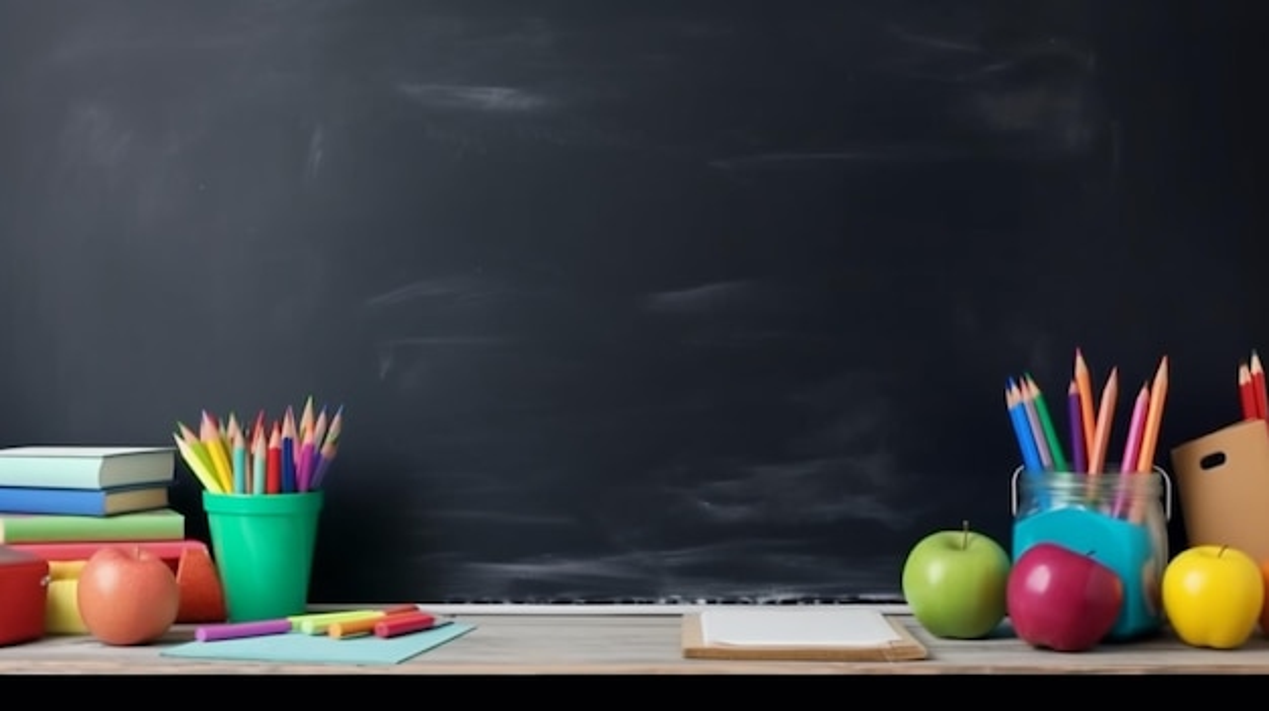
What gripper opening do I need for the green apple located at (957, 584)? I need it in meters.
0.07
gripper aperture needed for the green pencil holder? I need it in meters.
0.09
Quick question, how long is the blue notebook? I need it in meters.
0.20
Looking at the picture, what's the actual width of the glass jar? I need it in meters.
0.12
